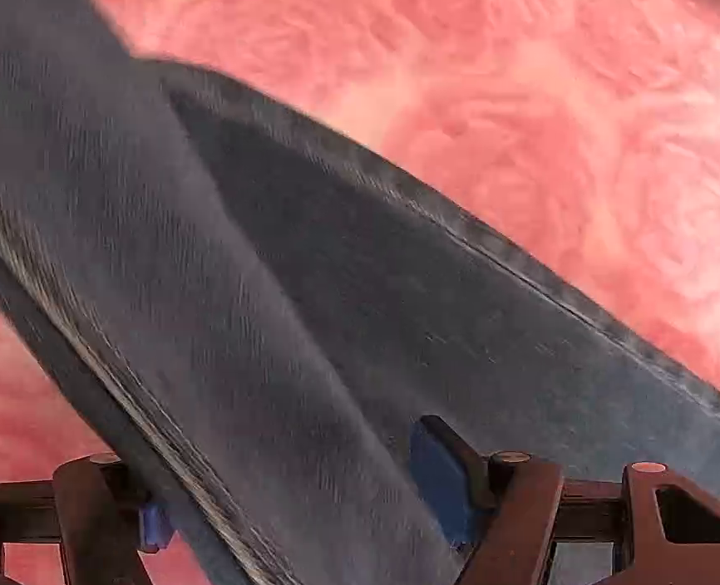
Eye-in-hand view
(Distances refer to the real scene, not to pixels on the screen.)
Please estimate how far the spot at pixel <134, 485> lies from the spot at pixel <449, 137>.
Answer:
0.208 m.
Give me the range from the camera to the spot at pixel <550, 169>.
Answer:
0.261 m.
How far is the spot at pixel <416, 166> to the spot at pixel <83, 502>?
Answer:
0.201 m.
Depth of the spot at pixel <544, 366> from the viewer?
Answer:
0.200 m.
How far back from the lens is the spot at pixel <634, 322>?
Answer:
0.236 m.
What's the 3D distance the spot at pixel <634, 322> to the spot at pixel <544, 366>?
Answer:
0.063 m.
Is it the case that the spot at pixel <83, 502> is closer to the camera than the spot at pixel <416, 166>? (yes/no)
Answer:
Yes.
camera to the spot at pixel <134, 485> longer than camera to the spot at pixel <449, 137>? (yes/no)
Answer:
No.
